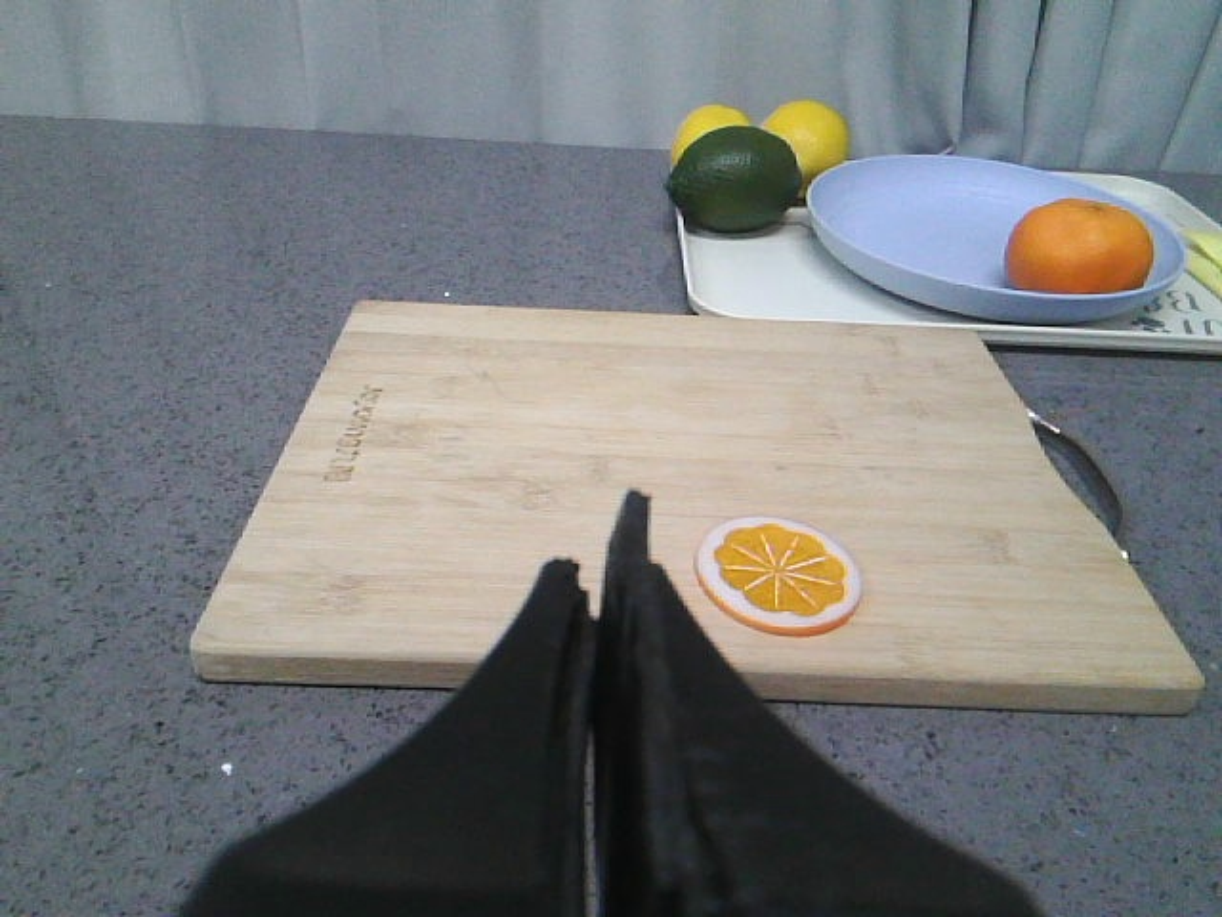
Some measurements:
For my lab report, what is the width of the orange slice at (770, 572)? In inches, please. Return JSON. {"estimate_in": 2.2}
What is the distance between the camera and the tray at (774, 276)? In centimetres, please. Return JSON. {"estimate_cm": 57.6}
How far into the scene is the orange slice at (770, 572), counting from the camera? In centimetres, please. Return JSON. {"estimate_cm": 33.2}
